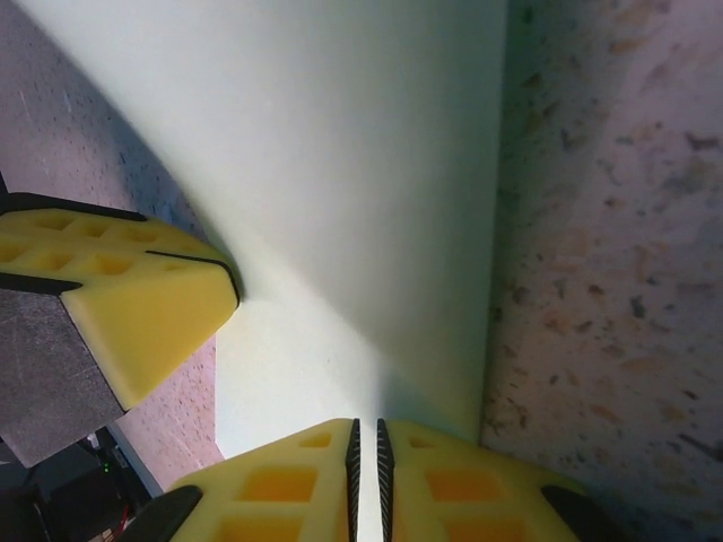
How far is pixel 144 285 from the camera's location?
4.11 inches

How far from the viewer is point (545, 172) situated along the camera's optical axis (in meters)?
0.05

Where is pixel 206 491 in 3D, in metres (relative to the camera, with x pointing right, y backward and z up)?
(-0.022, -0.062, -0.030)

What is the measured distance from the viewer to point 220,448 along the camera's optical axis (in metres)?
0.19

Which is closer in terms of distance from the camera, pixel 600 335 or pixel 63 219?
pixel 600 335

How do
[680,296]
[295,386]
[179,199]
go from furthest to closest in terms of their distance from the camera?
[179,199] → [295,386] → [680,296]

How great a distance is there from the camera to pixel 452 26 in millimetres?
57

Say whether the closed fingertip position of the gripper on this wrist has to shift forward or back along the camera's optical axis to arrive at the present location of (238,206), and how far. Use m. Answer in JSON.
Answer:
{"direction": "forward", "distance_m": 0.020}

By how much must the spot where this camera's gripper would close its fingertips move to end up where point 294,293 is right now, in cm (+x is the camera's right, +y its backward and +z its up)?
(-1.8, -1.3, 3.0)

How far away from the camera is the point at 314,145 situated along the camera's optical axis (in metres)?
0.08

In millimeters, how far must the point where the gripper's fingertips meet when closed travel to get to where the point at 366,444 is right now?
13

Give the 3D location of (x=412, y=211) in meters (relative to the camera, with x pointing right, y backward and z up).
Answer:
(0.008, -0.070, 0.010)

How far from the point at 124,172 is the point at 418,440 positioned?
0.531 feet

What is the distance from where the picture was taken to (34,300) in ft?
0.30

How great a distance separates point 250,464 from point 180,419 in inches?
7.38

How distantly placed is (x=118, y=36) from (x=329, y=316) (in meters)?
0.12

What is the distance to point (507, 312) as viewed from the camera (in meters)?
0.06

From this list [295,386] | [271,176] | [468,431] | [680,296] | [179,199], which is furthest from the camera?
[179,199]

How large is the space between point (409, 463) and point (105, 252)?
0.301 ft

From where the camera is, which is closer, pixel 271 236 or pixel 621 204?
pixel 621 204

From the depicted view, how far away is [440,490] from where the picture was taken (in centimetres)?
7.0

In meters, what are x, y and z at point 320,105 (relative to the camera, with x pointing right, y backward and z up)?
(-0.008, -0.078, 0.030)

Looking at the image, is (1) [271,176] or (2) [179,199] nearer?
(1) [271,176]

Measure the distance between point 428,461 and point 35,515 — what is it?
20.19 inches

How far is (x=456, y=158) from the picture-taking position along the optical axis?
6.2cm

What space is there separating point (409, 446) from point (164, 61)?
118mm

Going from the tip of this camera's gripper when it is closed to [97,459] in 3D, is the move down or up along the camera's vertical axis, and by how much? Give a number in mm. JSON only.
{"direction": "down", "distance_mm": 165}
